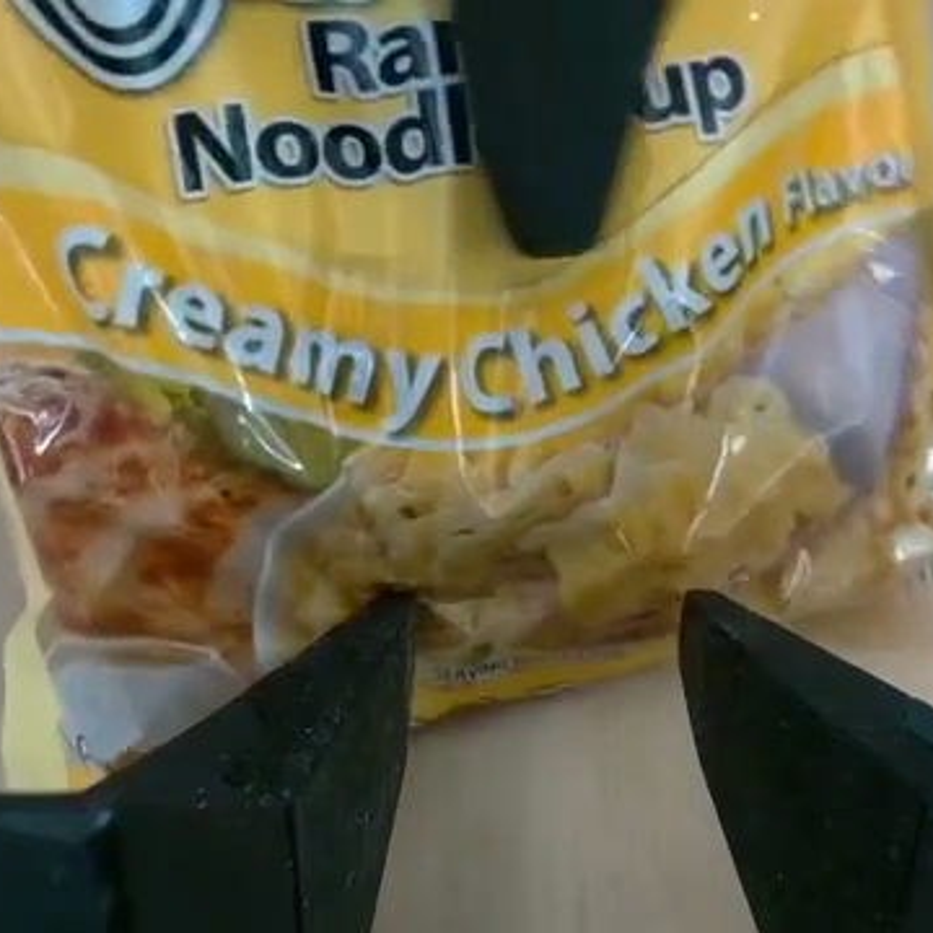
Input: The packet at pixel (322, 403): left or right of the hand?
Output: Left
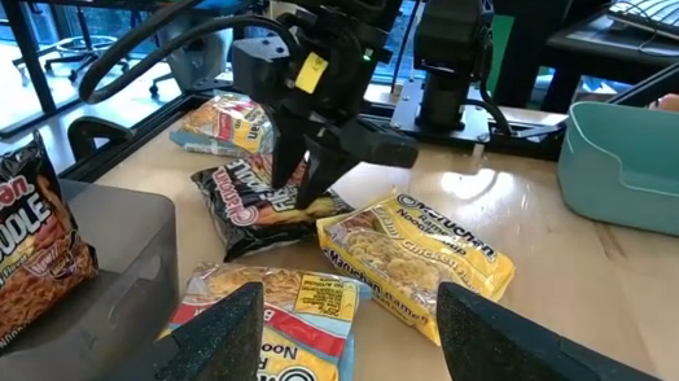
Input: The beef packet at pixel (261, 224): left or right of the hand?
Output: Left
